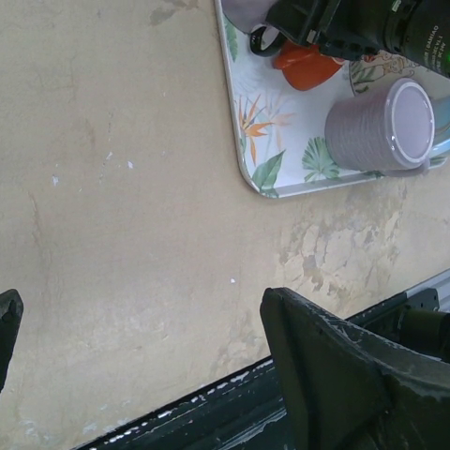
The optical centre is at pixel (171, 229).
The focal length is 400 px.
Report the 3D vector pointing from the gripper's fingertips to the mug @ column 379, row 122. Axes: x right, y up, z backward. Units: centimetres.
[23.4, 14.1, -28.7]
